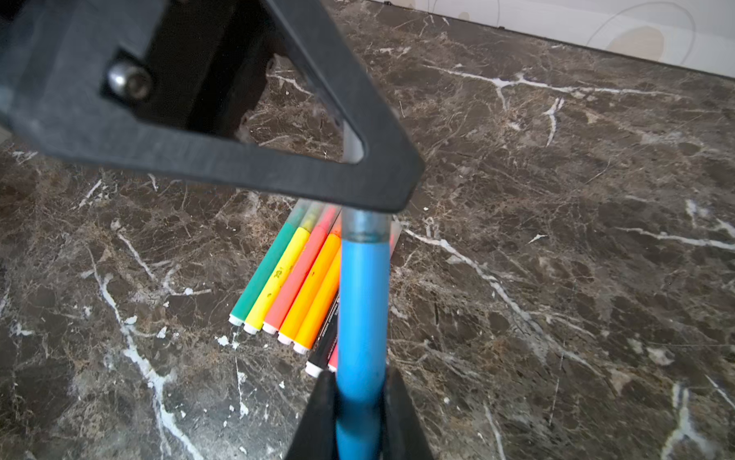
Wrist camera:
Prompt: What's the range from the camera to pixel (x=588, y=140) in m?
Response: 0.295

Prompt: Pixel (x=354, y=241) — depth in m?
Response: 0.077

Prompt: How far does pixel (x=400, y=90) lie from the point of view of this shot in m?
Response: 0.354

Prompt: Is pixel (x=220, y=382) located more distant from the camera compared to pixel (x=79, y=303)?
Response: nope

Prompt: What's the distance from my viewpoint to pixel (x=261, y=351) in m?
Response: 0.238

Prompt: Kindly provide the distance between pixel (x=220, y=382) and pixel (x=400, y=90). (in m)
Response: 0.356

